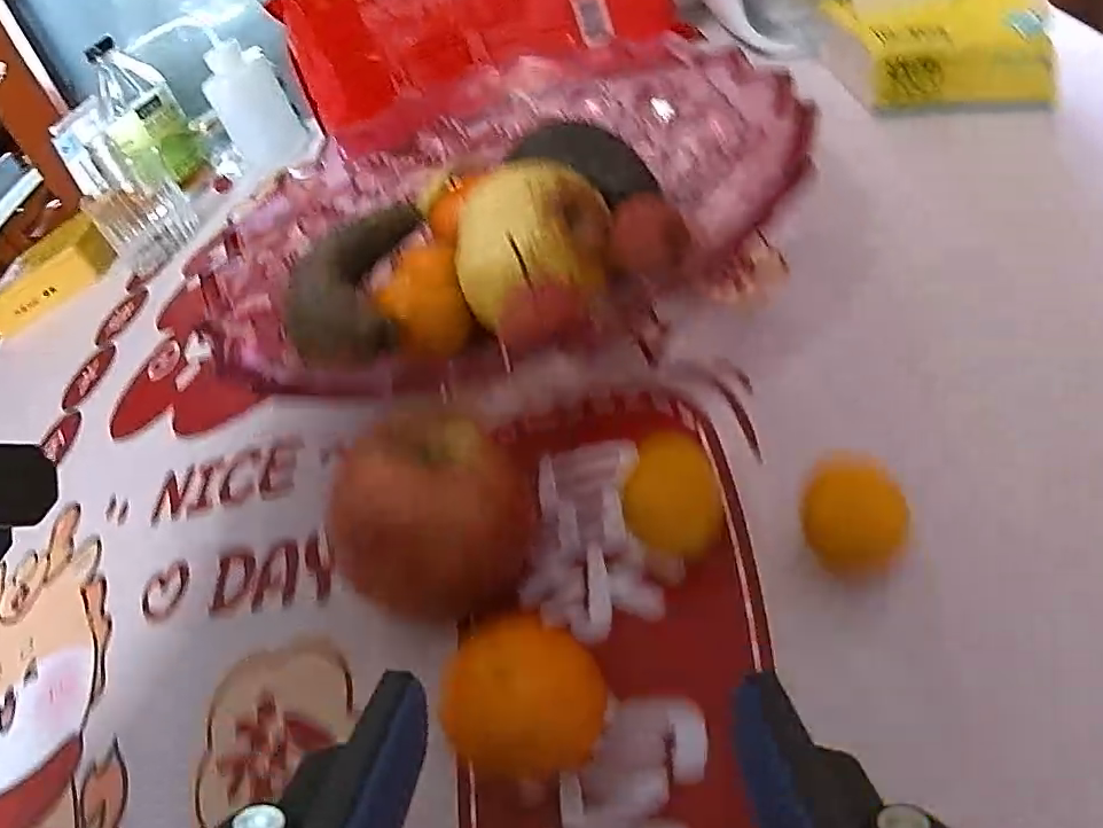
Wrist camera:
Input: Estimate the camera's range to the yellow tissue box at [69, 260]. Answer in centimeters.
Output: 51.4 centimeters
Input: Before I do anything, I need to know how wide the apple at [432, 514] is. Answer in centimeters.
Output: 6.4 centimeters
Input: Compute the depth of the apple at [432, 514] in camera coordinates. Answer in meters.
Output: 0.194 meters
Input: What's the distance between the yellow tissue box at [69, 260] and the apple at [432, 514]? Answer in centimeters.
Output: 60.0 centimeters
